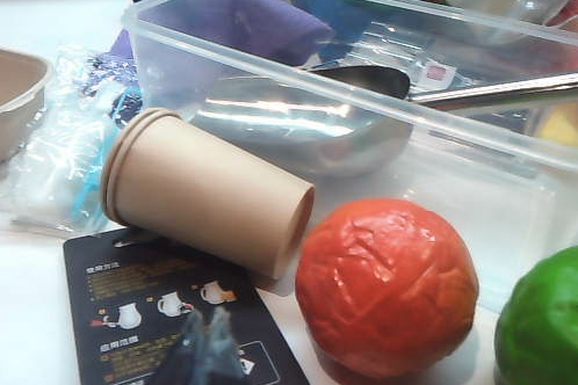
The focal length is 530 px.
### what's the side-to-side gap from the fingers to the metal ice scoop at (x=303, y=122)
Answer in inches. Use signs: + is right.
1.2

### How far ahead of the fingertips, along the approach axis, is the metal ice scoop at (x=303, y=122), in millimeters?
184

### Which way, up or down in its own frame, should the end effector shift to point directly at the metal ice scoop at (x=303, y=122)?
down

